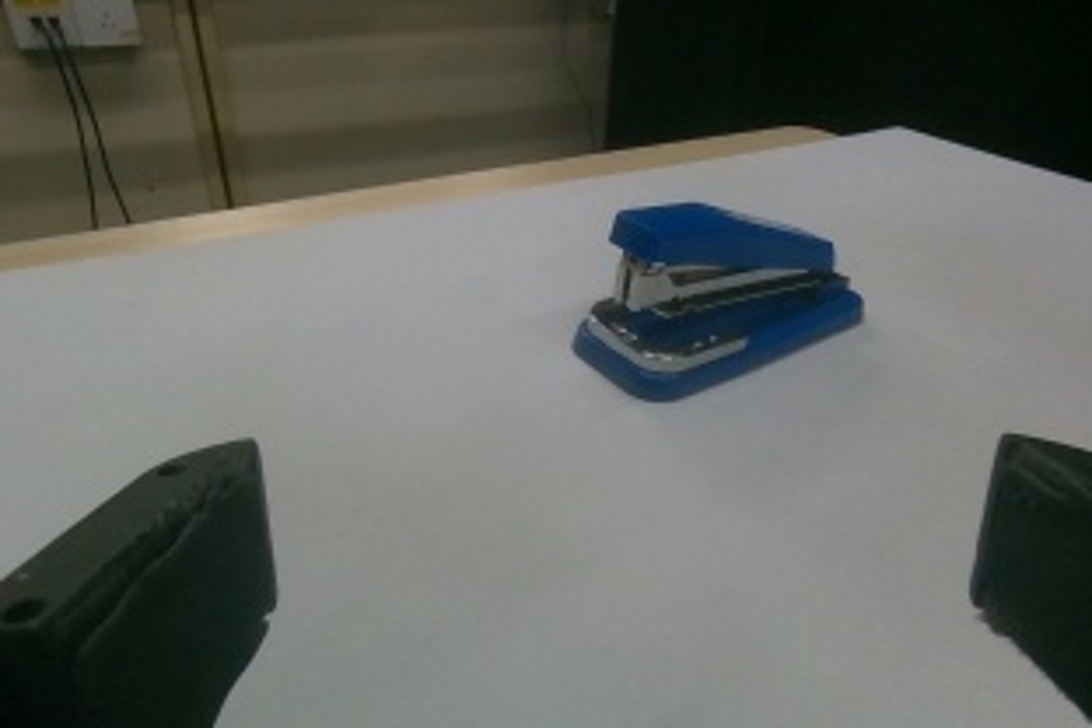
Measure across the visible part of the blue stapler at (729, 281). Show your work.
Actual size ≈ 6.7 cm
Opposite edges: (702, 387), (746, 218)
Apparent size = √((746 − 702)² + (387 − 218)²) = 175 px
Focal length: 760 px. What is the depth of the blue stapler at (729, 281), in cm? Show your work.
Distance = focal length × actual size / apparent size = 760 × 6.7 / 175 = 29.1 cm
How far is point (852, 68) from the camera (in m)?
1.03
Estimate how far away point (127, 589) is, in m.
0.06
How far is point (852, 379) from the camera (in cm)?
30.6
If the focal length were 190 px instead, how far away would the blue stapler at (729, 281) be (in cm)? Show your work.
Distance = focal length × actual size / apparent size = 190 × 6.7 / 175 = 7.3 cm
